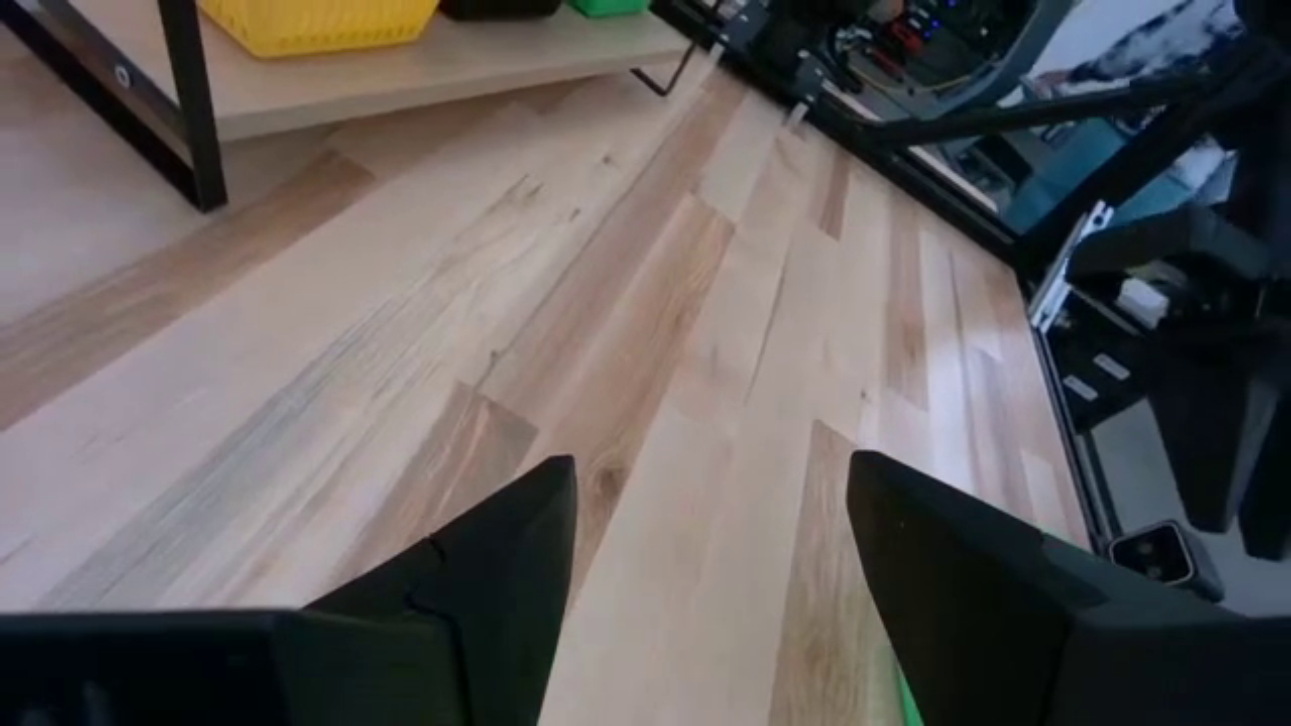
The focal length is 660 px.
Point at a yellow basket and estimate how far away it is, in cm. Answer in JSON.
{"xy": [279, 29], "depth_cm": 25.8}
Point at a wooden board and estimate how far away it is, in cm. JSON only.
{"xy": [473, 59], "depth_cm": 35.2}
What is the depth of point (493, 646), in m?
0.067
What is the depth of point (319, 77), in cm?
27.8
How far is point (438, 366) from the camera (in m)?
0.275
